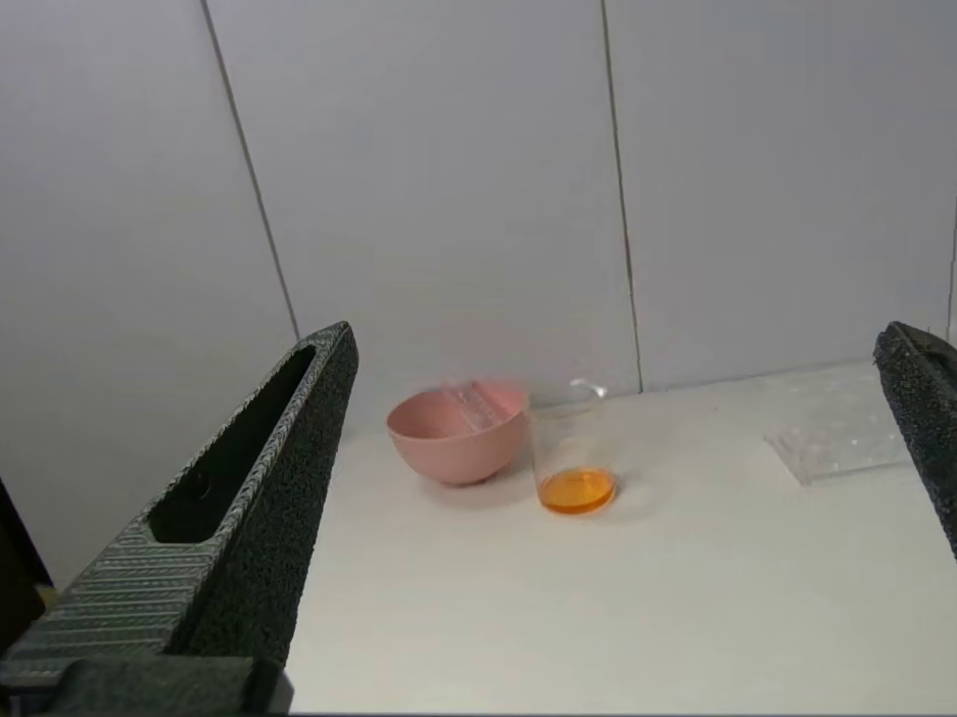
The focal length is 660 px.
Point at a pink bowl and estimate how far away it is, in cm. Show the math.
Position in the image: (459, 456)
Edge pixels: (397, 448), (527, 421)
Apparent size = √((527 - 397)² + (448 - 421)²) = 133 px
Real size ≈ 12.9 cm
Distance = focal length · real size / apparent size = 660 · 12.9 / 133 = 64.0 cm
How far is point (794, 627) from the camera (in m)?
0.447
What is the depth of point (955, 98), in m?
0.726
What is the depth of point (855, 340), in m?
0.835
